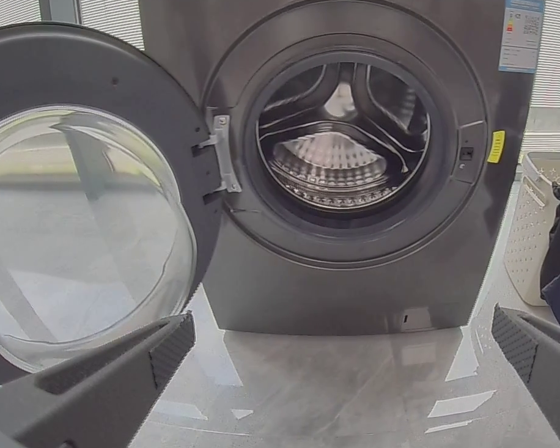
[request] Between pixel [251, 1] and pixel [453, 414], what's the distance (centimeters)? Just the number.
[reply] 80.0
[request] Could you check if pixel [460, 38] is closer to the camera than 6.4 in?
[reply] No.
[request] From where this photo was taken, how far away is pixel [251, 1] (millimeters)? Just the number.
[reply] 347
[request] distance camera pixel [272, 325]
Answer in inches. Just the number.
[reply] 29.0
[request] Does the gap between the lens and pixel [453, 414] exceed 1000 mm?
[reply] No.
